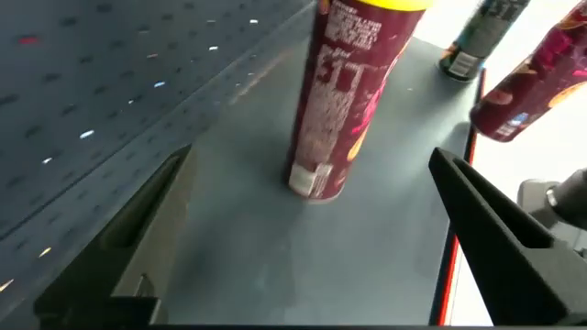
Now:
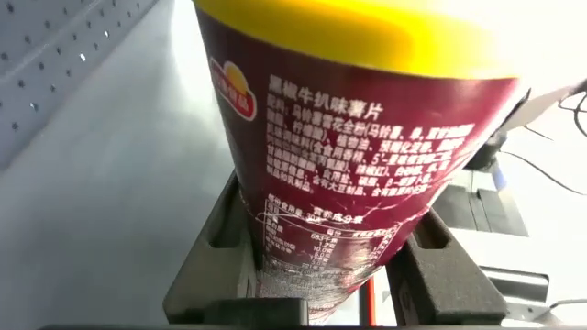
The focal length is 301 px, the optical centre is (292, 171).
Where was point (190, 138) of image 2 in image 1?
hidden
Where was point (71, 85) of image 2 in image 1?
[260, 75]
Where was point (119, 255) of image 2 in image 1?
[277, 189]
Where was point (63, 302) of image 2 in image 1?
[243, 206]
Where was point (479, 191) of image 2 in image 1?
[584, 251]
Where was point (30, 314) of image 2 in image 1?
[226, 206]
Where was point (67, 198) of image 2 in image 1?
[250, 146]
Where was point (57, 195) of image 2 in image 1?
[245, 142]
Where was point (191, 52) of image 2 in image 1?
hidden
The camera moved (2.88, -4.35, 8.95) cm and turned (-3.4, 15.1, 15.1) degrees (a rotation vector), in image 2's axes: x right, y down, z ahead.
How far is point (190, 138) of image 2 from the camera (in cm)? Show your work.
Match in image 1: hidden, so can't triangulate
Depth by eye ≈ 28.3 cm
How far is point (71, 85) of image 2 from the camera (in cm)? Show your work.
Match in image 1: (260, 75)
Lens distortion: small
Without the rotation = (260, 75) rotated by (3.4, -15.1, -15.1) degrees = (145, 71)
Parallax in x = 145 − 71 = 74 px
Pixels from centre = 145 − 292 = -147 px
Depth = (focal length × move right − pixels from centre × move ahead) / parallax = (301 × 2.88 − (-147) × 8.95) / 74 = (866.88 − (-1315.65)) / 74 = 2182.53 / 74 = 29.5 cm
